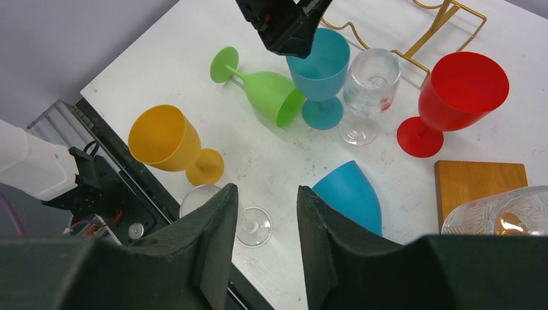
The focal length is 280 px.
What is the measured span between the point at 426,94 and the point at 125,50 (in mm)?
635

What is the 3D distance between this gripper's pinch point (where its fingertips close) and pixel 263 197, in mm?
344

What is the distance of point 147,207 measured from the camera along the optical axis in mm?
516

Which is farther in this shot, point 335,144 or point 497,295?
point 335,144

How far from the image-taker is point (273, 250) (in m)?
0.458

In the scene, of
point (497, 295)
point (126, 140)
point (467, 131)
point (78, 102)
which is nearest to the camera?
point (497, 295)

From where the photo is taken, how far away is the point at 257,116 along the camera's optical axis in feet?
1.771

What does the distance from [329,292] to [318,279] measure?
1.4 cm

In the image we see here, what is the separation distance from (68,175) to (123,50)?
41.2cm

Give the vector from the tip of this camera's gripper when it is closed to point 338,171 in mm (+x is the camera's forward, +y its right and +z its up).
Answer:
(252, 99, -6)

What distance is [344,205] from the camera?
392 mm

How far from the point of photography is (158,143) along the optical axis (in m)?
0.406

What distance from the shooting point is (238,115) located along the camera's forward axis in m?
0.547

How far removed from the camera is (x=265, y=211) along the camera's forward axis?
47.9cm

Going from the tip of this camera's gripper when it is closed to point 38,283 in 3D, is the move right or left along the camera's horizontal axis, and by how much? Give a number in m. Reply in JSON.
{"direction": "left", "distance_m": 0.022}

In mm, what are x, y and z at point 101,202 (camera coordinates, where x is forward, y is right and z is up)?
(456, -279, -79)

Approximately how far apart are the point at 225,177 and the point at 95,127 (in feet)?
1.077

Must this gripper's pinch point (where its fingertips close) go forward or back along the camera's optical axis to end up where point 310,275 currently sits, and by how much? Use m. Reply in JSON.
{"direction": "back", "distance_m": 0.050}

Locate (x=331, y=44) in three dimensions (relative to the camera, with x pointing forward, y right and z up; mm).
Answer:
(387, 83, 153)

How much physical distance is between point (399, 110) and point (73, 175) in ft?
1.733

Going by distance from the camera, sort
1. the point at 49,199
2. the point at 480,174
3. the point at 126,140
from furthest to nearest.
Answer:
the point at 126,140, the point at 480,174, the point at 49,199

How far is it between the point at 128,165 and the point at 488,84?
0.595m

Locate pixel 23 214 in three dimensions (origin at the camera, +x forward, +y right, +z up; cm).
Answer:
(55.6, -49.9, -12.0)

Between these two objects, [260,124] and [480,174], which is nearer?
[480,174]

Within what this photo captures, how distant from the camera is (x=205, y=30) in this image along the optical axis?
629 mm

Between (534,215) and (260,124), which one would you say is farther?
(260,124)

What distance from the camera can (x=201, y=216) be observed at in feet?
0.320
